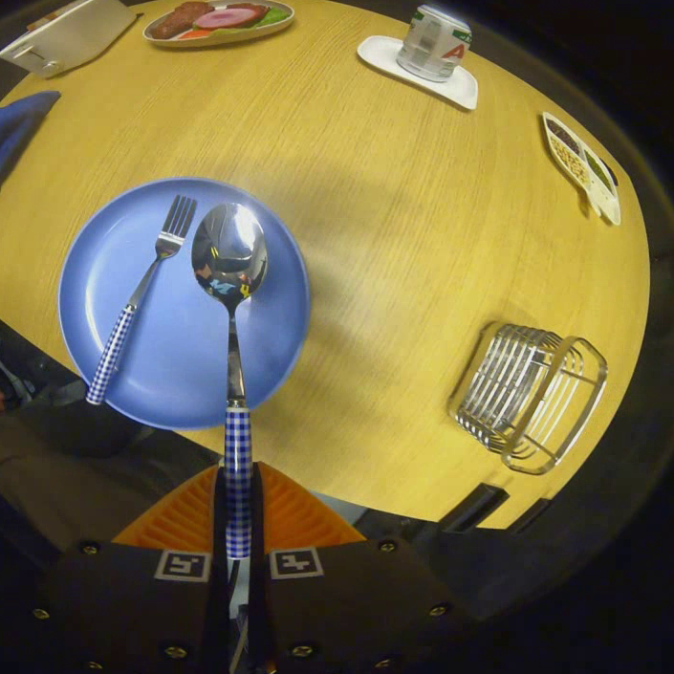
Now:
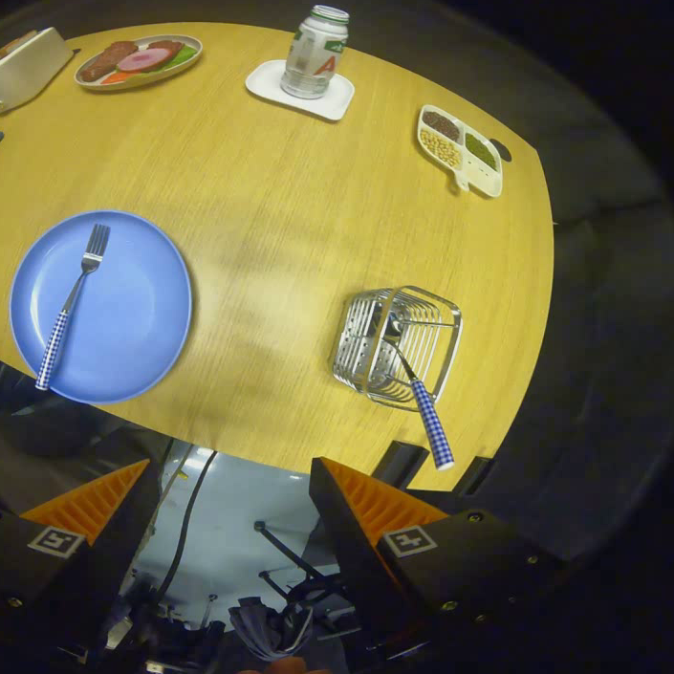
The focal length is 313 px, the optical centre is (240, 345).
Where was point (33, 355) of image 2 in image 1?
[85, 356]
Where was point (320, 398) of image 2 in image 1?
[429, 438]
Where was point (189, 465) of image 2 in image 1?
hidden
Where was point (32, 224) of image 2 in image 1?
[94, 191]
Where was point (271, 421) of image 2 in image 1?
[369, 460]
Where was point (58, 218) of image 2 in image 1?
[128, 185]
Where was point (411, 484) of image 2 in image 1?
[480, 523]
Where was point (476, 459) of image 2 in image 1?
[539, 500]
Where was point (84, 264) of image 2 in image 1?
[159, 246]
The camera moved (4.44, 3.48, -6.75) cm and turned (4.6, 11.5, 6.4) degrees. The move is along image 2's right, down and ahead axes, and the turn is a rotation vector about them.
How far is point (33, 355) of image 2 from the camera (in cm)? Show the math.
Match in image 1: (85, 356)
Lens distortion: too large to triangulate
Depth by eye ~ 28.0 cm
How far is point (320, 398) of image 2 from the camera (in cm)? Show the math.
Match in image 1: (429, 438)
Lens distortion: too large to triangulate
Depth by eye ~ 31.9 cm
